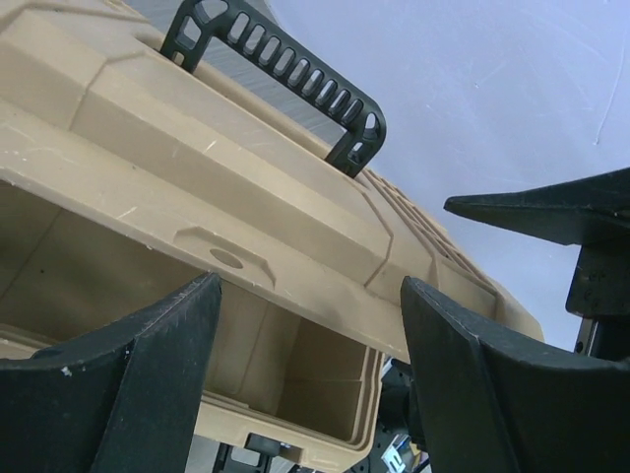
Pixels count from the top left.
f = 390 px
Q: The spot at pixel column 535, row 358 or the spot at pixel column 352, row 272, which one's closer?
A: The spot at pixel column 535, row 358
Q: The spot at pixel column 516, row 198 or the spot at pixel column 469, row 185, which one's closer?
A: The spot at pixel column 516, row 198
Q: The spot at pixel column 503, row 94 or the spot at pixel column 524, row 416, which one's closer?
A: The spot at pixel column 524, row 416
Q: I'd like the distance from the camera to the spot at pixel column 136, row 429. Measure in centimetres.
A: 7.9 centimeters
